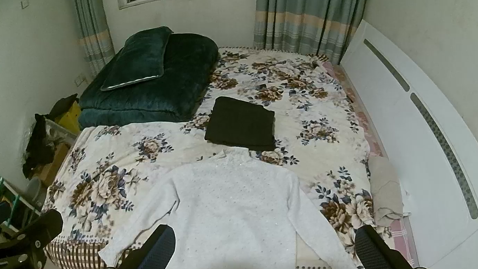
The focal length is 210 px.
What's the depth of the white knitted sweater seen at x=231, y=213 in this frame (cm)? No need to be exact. I'd estimate 75 centimetres.
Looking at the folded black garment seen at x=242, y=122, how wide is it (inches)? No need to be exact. 12 inches or so.
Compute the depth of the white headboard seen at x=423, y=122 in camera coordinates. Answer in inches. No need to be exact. Looks like 30 inches.
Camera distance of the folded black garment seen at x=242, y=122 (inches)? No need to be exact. About 37 inches from the camera.
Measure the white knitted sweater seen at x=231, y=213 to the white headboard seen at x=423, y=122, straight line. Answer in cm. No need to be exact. Roughly 92 centimetres in a straight line.
